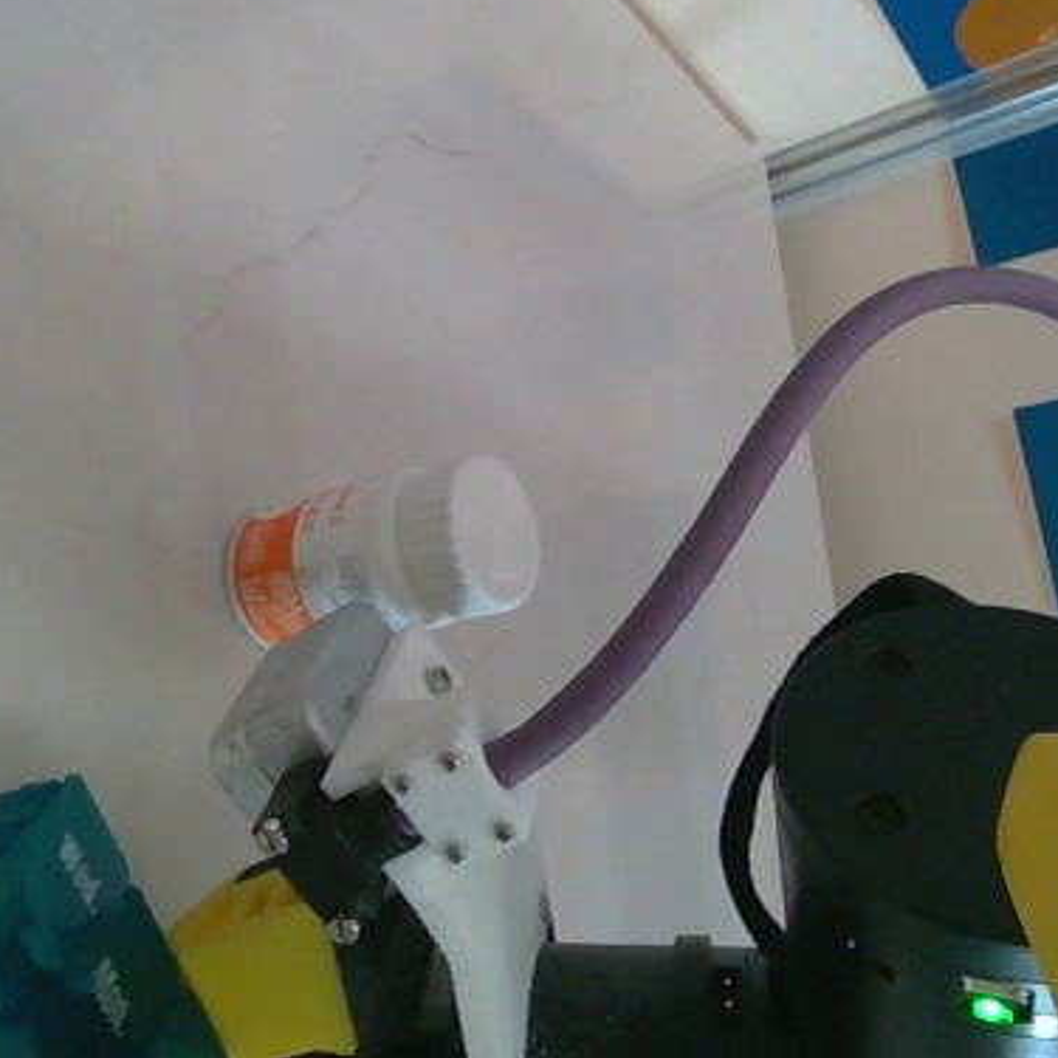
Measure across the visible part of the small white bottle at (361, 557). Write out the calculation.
Actual size ~ 8.9 cm
Edges: (225, 581), (534, 527)
Size in the image = sqrt((534 - 225)**2 + (581 - 527)**2) = 314 px
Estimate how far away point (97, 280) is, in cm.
31.0
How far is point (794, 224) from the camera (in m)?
0.915
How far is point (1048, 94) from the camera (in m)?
0.803
